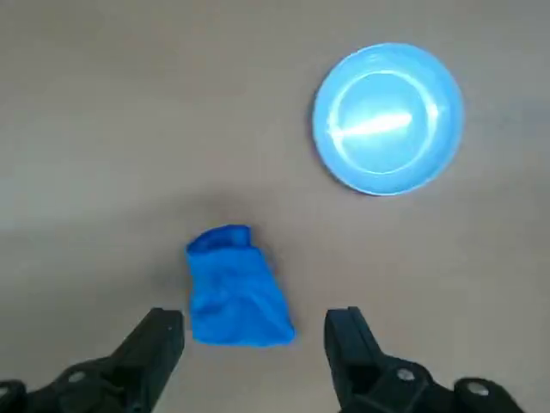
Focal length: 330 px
**Question:** So how far away from us is the cloth in this picture?
**Answer:** 0.454 m

